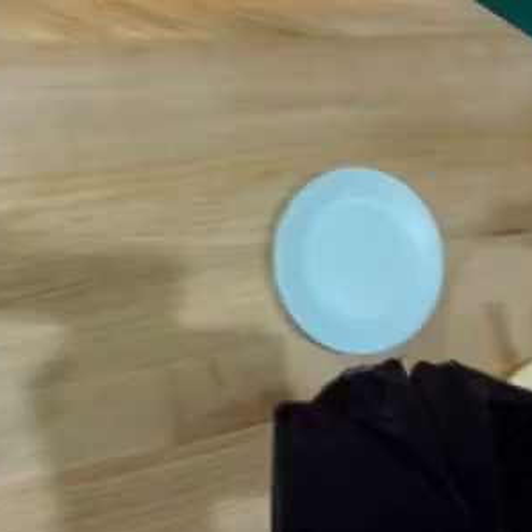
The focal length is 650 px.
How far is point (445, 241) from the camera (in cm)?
42.8
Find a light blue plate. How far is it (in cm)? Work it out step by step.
Pixel: (357, 243)
Edges: (357, 168), (357, 354)
Apparent size = 354 − 168 = 186 px
True size ≈ 11.5 cm
Distance = focal length × true size ÷ apparent size = 650 × 11.5 ÷ 186 = 40.2 cm
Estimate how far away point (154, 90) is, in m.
0.37
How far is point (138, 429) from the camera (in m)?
0.36
